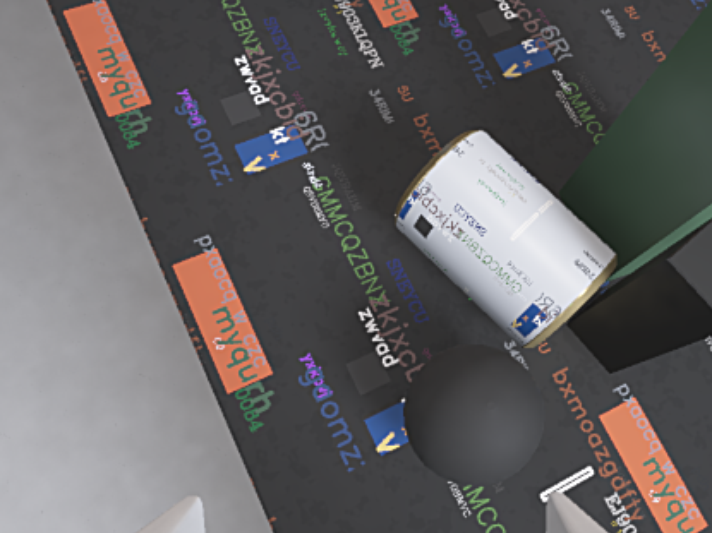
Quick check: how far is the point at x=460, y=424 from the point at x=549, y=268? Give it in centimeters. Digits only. 9.2
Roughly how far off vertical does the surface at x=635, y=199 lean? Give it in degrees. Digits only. 0
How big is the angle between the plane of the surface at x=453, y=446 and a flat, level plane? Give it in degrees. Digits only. 43
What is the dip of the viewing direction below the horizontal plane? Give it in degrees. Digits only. 70
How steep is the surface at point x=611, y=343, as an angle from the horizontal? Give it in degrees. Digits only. 90
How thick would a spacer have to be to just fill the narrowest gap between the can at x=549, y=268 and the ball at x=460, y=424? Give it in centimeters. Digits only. 1.2
